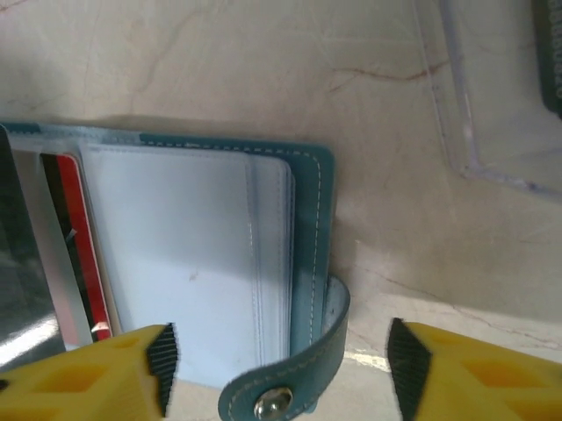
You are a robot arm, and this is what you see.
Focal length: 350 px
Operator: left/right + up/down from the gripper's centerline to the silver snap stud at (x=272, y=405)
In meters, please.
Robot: left: 0.002, down: 0.004
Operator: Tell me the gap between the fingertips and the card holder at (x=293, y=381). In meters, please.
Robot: 0.013
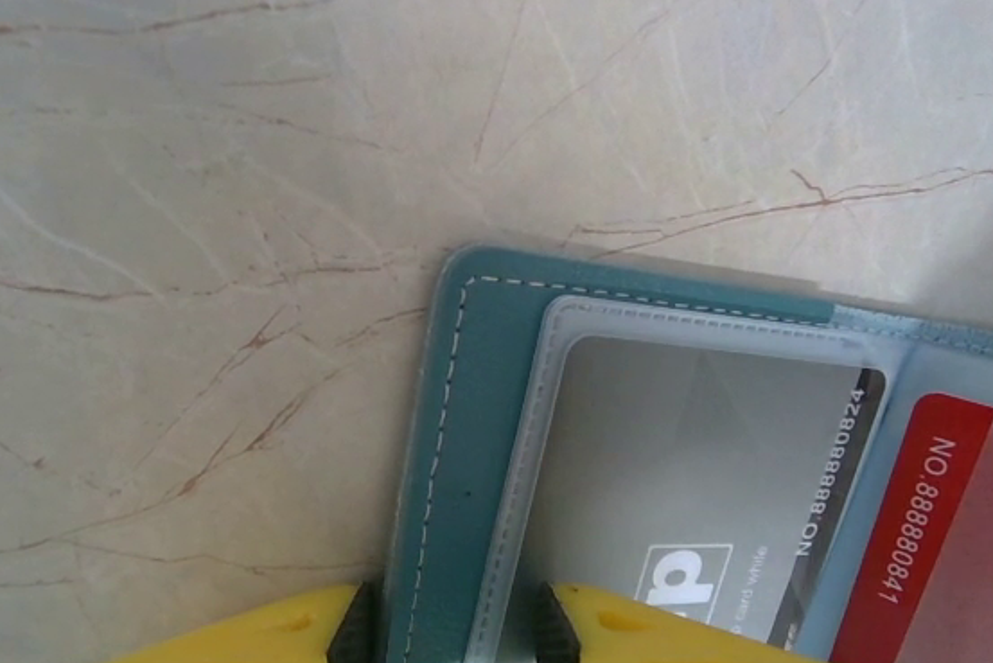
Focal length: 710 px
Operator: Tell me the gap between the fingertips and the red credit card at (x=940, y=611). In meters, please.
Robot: 0.073
